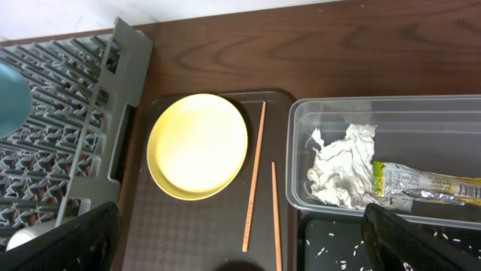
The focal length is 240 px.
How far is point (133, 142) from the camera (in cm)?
47.7
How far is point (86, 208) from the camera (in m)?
0.39
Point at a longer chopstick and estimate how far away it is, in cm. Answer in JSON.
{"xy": [263, 115], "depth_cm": 41.6}
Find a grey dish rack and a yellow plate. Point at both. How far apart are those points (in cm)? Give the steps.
Grey dish rack: at (84, 72), depth ≈ 51.2 cm
Yellow plate: at (198, 138), depth ≈ 43.5 cm
Offset in the image plane ≈ 28.9 cm
Depth offset = 51.2 − 43.5 = 7.7 cm
Distance = √(offset in the image plane² + depth offset²) = √(28.9² + 7.7²) = 29.9 cm
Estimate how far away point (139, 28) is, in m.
0.57
